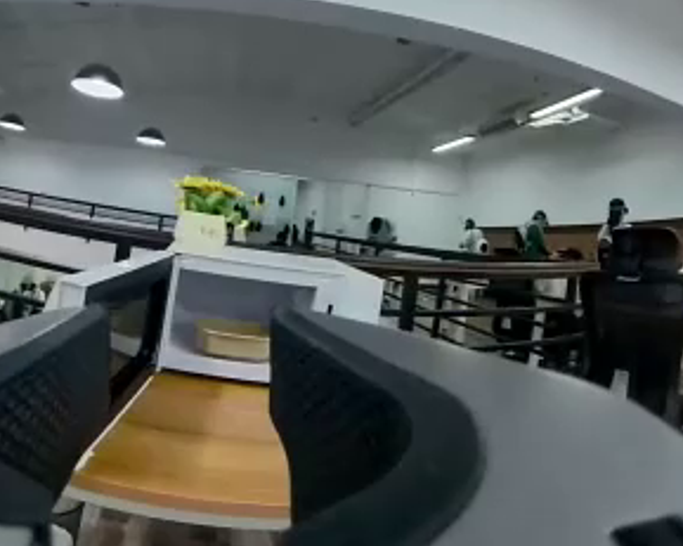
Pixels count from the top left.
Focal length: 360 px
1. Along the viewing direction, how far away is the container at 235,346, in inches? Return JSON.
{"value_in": 28.5}
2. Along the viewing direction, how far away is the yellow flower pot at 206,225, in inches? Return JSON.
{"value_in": 31.0}
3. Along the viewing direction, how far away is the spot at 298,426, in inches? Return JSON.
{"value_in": 4.8}
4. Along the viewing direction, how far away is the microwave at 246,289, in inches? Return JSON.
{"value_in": 36.7}
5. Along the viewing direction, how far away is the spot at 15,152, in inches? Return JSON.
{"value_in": 142.1}
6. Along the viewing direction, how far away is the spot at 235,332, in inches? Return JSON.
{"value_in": 32.3}
